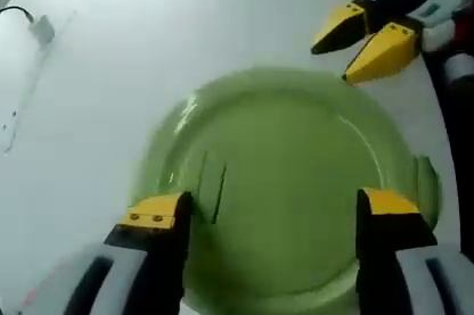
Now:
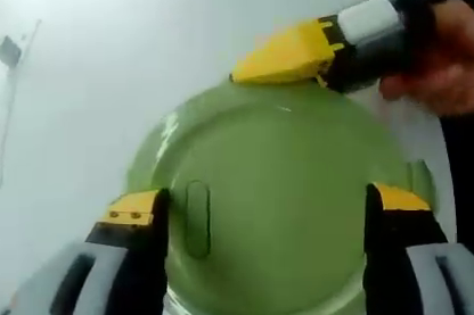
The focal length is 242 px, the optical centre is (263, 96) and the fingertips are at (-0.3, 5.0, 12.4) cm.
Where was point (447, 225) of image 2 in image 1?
[448, 222]
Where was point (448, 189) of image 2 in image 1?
[451, 185]
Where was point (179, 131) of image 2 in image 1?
[198, 109]
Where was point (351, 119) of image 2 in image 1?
[360, 110]
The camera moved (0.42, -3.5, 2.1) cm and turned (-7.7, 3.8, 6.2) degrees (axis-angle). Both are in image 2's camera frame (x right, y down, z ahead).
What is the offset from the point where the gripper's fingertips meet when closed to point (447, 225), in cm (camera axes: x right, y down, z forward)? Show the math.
Match in image 1: (448, 222)
Lens distortion: too large to triangulate
Depth ≈ 16.2 cm
Right of the camera ≈ 18.5 cm
Down from the camera ≈ 13.0 cm
Offset = (right, down, depth) − fingertips = (18.5, 13.0, 16.2) − (-0.3, 5.0, 12.4) = (18.8, 8.0, 3.8) cm
Would closing now pinch that exact spot? no
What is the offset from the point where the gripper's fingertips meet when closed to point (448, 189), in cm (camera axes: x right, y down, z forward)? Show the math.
Match in image 1: (451, 185)
Lens distortion: too large to triangulate
Depth ≈ 17.7 cm
Right of the camera ≈ 18.7 cm
Down from the camera ≈ 9.4 cm
Offset = (right, down, depth) − fingertips = (18.7, 9.4, 17.7) − (-0.3, 5.0, 12.4) = (19.0, 4.4, 5.3) cm
Would closing now pinch that exact spot? no
